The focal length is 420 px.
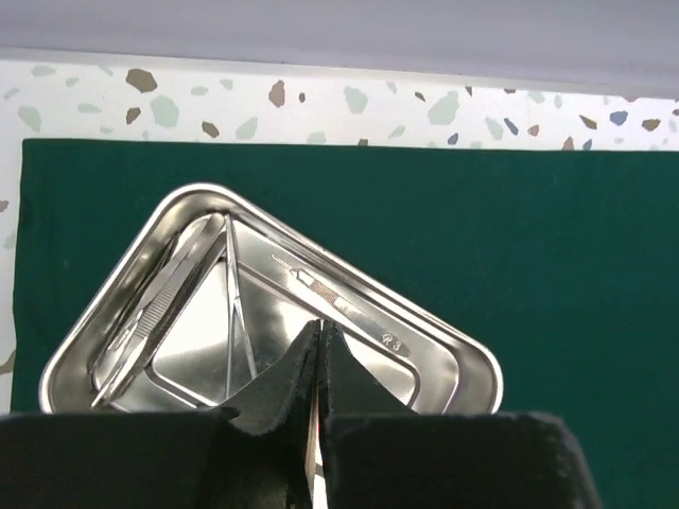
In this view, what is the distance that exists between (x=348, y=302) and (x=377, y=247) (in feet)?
0.148

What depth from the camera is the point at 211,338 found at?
0.902 ft

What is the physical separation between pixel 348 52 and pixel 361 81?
0.025 meters

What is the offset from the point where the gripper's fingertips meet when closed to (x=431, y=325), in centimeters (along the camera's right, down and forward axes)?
(6.5, 2.0, 12.7)

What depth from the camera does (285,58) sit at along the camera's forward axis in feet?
1.014

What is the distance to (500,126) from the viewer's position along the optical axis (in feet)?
1.088

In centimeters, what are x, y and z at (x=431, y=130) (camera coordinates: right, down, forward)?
(6.6, -9.9, 32.1)

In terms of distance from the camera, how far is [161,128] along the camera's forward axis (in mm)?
286

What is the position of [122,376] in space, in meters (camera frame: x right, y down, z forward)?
(-0.142, 0.076, 0.261)

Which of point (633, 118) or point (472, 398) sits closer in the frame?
point (472, 398)

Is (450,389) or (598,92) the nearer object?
(450,389)

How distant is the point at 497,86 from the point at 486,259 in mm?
144

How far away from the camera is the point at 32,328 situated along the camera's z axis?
25.7 cm

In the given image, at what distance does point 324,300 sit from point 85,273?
0.157 m

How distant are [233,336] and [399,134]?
19.2 centimetres

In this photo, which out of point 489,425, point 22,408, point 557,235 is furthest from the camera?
point 557,235

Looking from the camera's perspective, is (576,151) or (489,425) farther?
(576,151)

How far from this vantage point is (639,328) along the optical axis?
0.330 metres

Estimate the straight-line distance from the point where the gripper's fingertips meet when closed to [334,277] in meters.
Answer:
0.144

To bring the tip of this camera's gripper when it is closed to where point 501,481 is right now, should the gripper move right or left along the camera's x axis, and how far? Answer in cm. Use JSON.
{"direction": "right", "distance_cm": 2.0}

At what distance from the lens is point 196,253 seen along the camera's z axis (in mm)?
273

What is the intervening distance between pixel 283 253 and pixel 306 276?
0.072 ft

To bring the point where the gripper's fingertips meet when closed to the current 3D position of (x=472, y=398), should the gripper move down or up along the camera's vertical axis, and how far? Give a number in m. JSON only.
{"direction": "down", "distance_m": 0.069}

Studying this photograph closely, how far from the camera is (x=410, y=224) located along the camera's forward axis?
307 mm

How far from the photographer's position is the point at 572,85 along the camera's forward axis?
13.72 inches

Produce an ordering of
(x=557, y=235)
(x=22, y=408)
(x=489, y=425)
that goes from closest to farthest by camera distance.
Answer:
1. (x=489, y=425)
2. (x=22, y=408)
3. (x=557, y=235)

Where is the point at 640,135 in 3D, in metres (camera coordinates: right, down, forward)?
(0.255, -0.107, 0.354)
